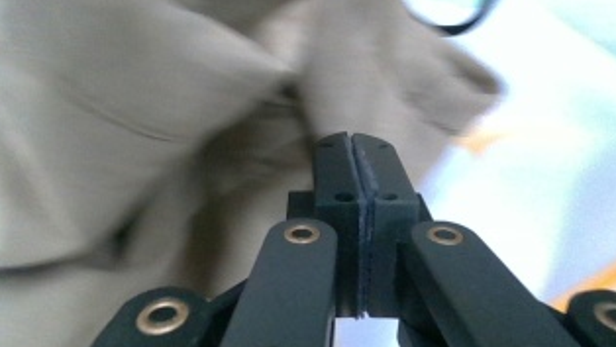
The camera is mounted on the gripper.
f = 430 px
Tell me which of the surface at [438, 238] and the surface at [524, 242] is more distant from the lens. the surface at [524, 242]
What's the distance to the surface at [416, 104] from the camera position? about 16.7cm
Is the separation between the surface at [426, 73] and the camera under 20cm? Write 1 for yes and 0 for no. 1
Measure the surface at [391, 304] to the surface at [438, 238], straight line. about 2.1cm
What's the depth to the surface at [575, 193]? about 15.9cm
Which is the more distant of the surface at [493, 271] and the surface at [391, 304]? the surface at [391, 304]
